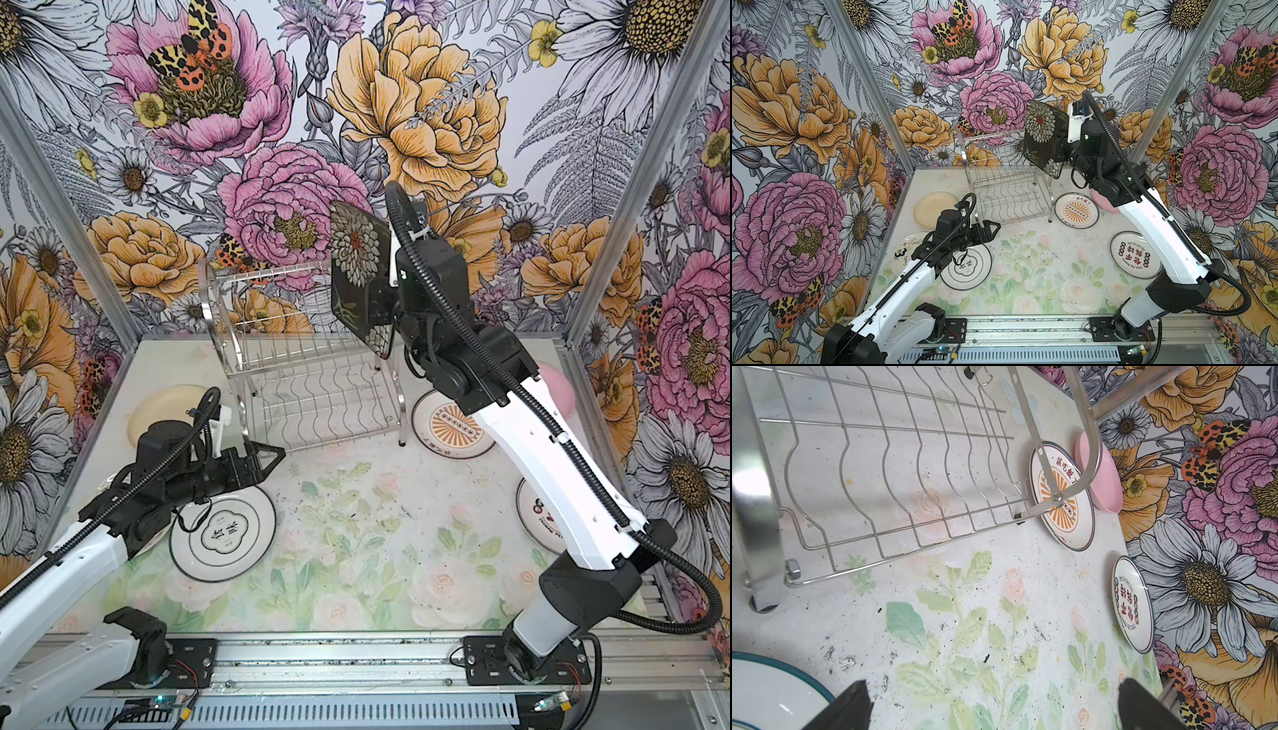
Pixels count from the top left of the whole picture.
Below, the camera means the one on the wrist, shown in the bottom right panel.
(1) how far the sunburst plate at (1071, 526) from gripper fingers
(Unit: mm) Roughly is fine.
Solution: Close to 445 millimeters.
